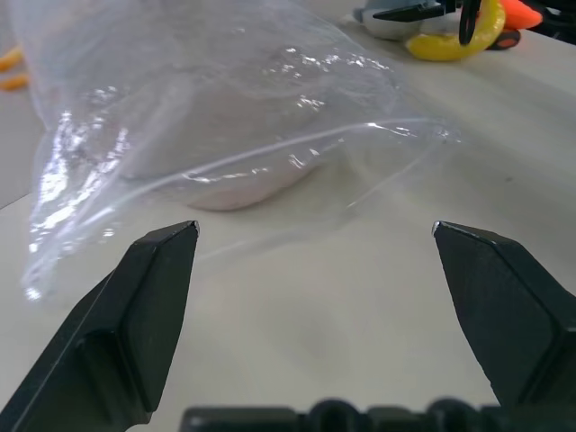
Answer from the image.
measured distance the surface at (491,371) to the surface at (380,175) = 18.4 cm.
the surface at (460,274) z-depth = 9.0 cm.
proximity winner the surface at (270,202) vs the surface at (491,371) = The surface at (491,371).
